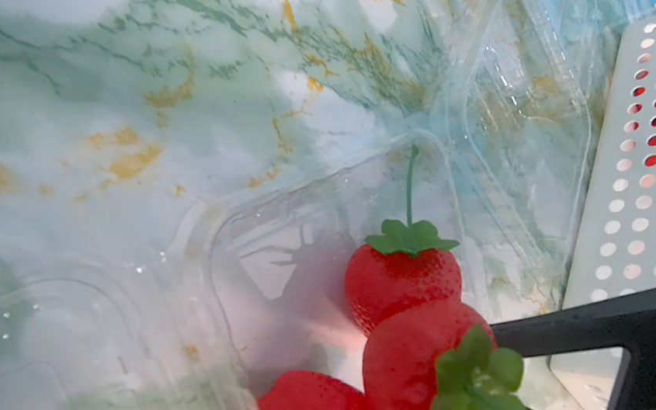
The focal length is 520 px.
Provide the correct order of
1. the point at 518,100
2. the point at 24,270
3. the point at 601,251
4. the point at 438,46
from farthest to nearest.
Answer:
1. the point at 601,251
2. the point at 518,100
3. the point at 438,46
4. the point at 24,270

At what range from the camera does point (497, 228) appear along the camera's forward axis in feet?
0.844

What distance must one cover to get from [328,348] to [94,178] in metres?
0.088

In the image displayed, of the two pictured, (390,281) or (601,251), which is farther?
(601,251)

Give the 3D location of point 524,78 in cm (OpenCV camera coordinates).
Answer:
(10.7, -6.3, 28.8)

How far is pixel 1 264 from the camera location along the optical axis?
11.5cm

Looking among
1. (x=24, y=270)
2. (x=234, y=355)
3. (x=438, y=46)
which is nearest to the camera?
(x=24, y=270)

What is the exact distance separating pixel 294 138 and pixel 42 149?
7.4 centimetres

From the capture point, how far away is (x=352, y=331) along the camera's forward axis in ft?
0.602

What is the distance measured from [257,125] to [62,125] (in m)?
0.055

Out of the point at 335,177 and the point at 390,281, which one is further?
the point at 335,177

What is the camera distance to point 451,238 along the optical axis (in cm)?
23.0

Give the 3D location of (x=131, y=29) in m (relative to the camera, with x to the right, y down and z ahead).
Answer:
(-0.049, -0.040, 0.142)

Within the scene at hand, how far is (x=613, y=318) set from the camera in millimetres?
141

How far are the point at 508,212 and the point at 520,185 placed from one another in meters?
0.021

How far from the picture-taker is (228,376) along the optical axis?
14.8 cm

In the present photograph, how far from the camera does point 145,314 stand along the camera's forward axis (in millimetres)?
134

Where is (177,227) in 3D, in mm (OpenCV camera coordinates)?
(-40, 6, 143)

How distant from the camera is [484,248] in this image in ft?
0.811

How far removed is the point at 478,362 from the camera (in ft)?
0.406

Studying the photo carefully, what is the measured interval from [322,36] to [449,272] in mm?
87

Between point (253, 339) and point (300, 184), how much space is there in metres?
0.050
